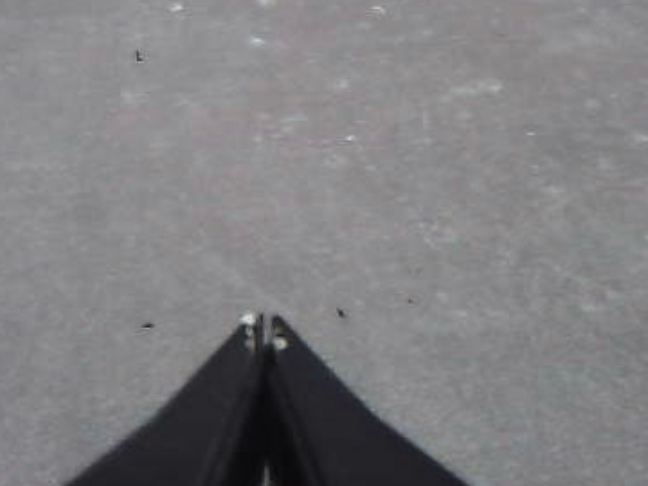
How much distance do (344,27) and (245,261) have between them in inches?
10.09

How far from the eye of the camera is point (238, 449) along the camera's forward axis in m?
0.10

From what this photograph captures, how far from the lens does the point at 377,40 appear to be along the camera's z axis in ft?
1.72

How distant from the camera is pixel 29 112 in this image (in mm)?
433

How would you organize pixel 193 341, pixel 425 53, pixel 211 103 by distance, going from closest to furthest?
1. pixel 193 341
2. pixel 211 103
3. pixel 425 53

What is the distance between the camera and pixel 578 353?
0.30 m

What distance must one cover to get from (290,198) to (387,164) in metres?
0.06

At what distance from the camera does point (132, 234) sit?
34.9cm

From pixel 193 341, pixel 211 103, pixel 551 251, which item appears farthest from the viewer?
pixel 211 103

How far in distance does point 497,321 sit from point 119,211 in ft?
0.55

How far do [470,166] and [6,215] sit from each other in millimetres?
220

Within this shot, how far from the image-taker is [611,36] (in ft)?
1.75

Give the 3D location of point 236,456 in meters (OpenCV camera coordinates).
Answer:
(-0.011, 0.026, 0.102)

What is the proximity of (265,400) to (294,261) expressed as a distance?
0.22 metres

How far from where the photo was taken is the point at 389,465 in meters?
0.09

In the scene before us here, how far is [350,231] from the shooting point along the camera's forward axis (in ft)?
1.17

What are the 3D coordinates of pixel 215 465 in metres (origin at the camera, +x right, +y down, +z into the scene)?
(-0.011, 0.023, 0.087)

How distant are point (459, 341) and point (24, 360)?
0.16 meters

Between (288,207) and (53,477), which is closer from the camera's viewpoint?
(53,477)

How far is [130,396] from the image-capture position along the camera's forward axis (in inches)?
10.94

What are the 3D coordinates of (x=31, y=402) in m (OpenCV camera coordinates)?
(-0.098, 0.053, 0.274)

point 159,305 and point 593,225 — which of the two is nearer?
point 159,305
